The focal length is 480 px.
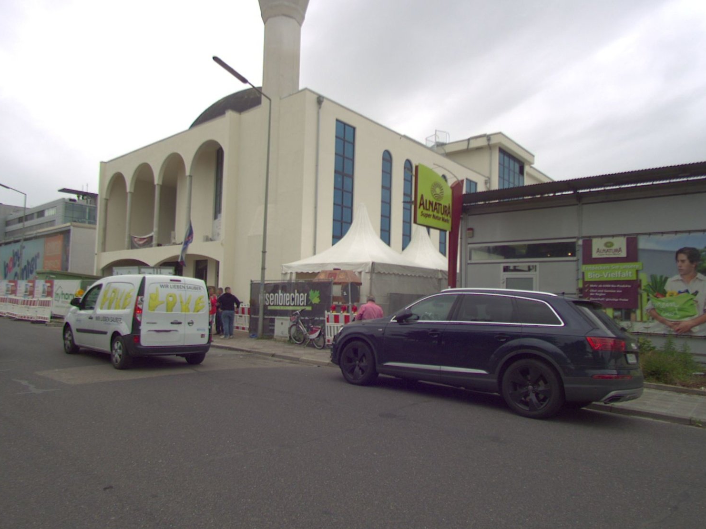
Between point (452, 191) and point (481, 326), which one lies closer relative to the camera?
point (481, 326)

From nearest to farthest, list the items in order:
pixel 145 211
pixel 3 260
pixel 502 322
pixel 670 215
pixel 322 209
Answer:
pixel 502 322, pixel 670 215, pixel 322 209, pixel 145 211, pixel 3 260

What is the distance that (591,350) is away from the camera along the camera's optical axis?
6.00 metres

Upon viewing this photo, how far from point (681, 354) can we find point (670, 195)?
4.99 meters

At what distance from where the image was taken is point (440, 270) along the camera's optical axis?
72.3 ft

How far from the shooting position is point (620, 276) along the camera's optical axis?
14137 mm

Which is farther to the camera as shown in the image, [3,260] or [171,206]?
[3,260]

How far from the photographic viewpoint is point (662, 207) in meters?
13.7

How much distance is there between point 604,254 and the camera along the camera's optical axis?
569 inches

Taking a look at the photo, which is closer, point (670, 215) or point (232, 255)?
point (670, 215)

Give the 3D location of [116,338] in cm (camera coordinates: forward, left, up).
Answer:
(863, 440, -133)

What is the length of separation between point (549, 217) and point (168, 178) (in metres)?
32.2

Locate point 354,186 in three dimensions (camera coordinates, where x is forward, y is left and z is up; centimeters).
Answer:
(2709, -7, 432)

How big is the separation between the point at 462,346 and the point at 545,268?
32.1ft

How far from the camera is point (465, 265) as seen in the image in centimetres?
1726

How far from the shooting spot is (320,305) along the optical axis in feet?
49.6

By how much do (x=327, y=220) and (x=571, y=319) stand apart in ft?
64.2

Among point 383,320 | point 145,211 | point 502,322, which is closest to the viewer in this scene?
point 502,322

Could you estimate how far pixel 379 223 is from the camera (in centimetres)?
2879

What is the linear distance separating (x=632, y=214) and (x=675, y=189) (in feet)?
3.81

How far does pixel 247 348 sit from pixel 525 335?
9.26 m

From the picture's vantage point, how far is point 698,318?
13.0 meters

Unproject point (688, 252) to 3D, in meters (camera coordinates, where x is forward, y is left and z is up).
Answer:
(13.18, -8.94, 0.32)
